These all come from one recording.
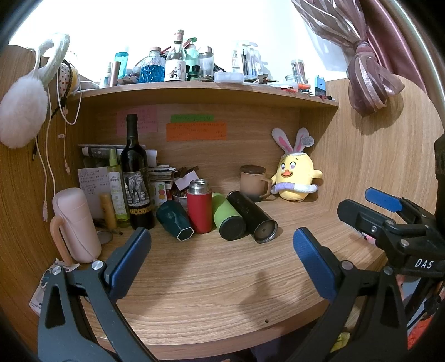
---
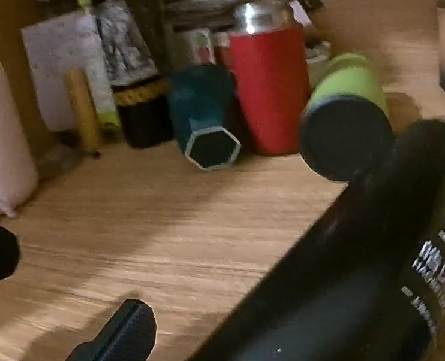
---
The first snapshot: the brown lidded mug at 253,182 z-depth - 56.8 centimetres
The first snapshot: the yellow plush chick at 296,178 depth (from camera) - 54.3 centimetres
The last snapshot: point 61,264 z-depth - 24.5 centimetres
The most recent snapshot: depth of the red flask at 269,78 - 28.2 centimetres
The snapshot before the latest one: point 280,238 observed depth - 38.9 centimetres
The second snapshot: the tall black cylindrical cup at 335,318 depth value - 9.0 centimetres
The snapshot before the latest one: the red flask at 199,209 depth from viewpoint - 39.2 centimetres
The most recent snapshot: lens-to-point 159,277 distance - 21.0 centimetres
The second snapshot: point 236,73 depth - 29.7 centimetres
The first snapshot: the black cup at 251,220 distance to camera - 38.4 centimetres
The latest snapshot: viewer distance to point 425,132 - 15.7 centimetres
